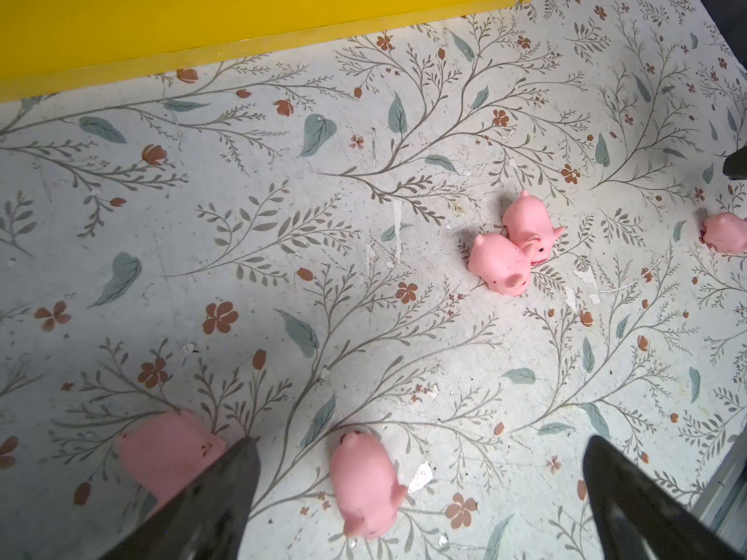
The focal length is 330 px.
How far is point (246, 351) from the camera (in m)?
0.174
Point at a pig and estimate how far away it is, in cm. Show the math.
Pixel: (364, 482)
Edges: (334, 492), (397, 475)
Size in pixels = √((397 - 334)² + (492 - 475)²) = 65 px
True size ≈ 3.0 cm
Distance from the camera = focal length × true size / size in pixels = 330 × 3.0 / 65 = 15.2 cm
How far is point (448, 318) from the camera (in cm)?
21.6
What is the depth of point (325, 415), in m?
0.179
